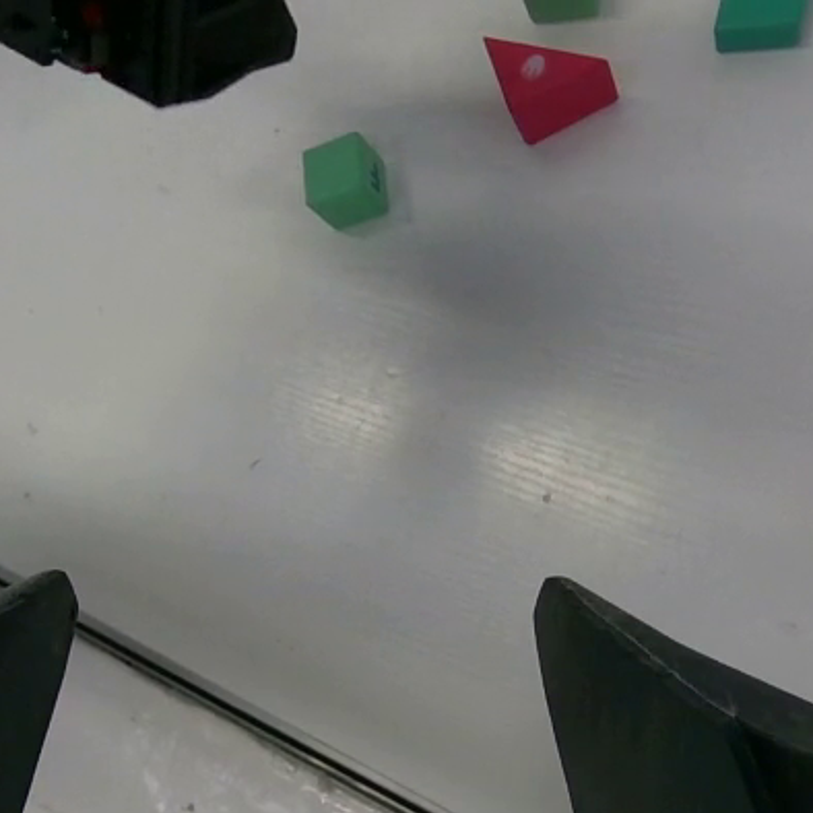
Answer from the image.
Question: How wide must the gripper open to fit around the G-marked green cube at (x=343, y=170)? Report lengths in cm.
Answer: That'd be about 4.0 centimeters.

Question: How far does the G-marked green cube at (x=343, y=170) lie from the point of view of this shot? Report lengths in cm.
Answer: That's 36.9 centimeters.

